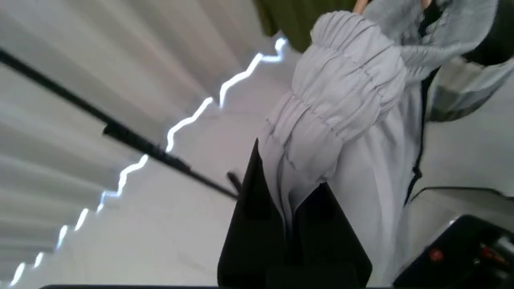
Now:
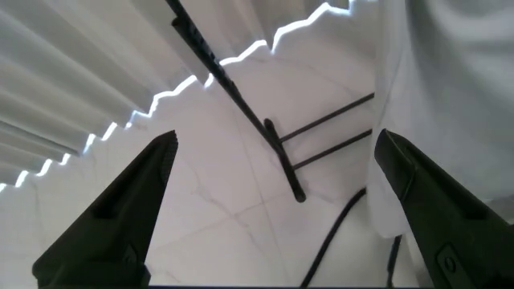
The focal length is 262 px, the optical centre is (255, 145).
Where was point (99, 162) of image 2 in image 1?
[76, 253]
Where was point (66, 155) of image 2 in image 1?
[40, 254]
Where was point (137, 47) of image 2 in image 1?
[92, 134]
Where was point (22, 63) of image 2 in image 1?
out of view
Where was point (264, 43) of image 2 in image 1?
[211, 101]
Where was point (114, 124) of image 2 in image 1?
[85, 210]
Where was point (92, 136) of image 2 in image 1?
[65, 228]
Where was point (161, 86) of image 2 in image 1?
[124, 162]
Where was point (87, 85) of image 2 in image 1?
[48, 181]
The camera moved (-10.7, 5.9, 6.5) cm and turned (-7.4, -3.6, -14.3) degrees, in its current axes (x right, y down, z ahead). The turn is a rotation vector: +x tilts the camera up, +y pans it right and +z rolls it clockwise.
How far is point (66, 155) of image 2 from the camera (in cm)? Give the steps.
Same point in image 1: (40, 254)
Lens distortion: small
With the camera's turn undone = (40, 254) rotated by (7.4, 3.6, 14.3) degrees = (58, 163)
Parallax in x = 58 - 66 = -8 px, too small to triangulate
Estimated depth ~ 160.6 cm
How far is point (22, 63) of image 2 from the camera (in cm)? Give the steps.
Same point in image 1: out of view, so can't triangulate
Estimated depth ~ 108.2 cm
